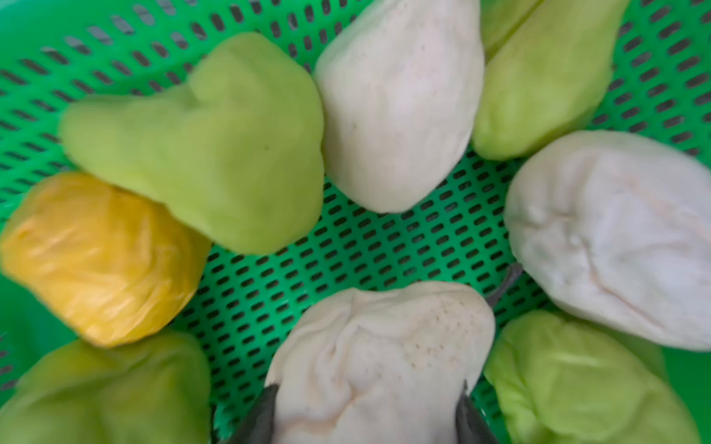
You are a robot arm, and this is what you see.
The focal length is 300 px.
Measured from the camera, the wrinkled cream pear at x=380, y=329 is 0.084 m away.
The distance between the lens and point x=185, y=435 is 0.115 m.
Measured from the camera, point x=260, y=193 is 0.087 m away.
